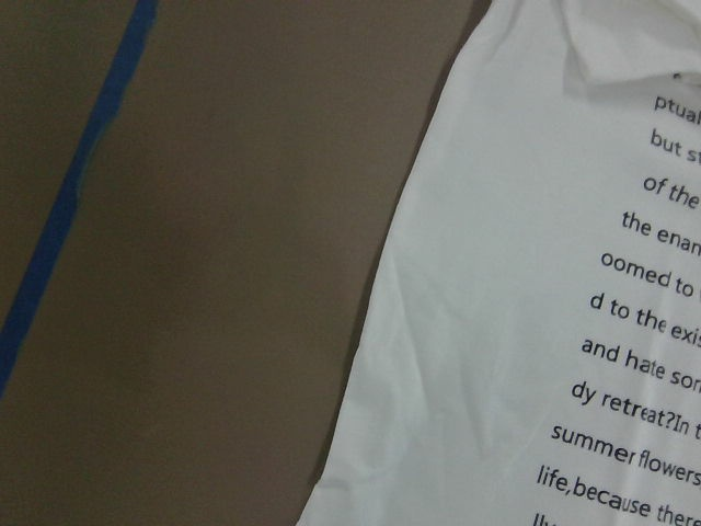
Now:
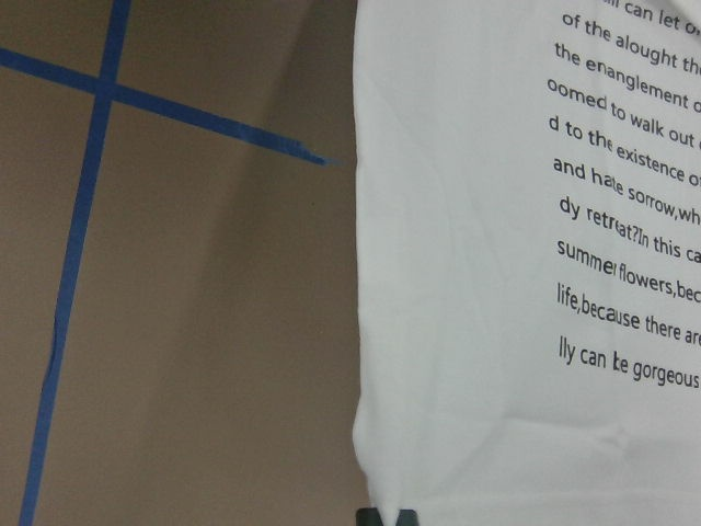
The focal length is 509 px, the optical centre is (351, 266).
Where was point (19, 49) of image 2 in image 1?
out of view
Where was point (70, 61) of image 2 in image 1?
out of view
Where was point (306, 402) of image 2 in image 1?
out of view
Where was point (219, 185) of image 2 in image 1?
out of view
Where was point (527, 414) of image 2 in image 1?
out of view
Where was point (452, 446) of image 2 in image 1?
out of view
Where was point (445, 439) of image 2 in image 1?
out of view
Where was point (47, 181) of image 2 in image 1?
out of view
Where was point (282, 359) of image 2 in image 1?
out of view
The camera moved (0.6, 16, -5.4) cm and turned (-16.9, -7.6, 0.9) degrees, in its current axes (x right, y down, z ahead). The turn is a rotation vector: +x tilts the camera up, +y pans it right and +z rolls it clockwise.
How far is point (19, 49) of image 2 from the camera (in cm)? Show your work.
Same point in image 1: out of view, so can't triangulate
Depth by eye ≈ 28.9 cm
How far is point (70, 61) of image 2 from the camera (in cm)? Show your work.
Same point in image 1: out of view, so can't triangulate
Depth by eye ≈ 29.2 cm
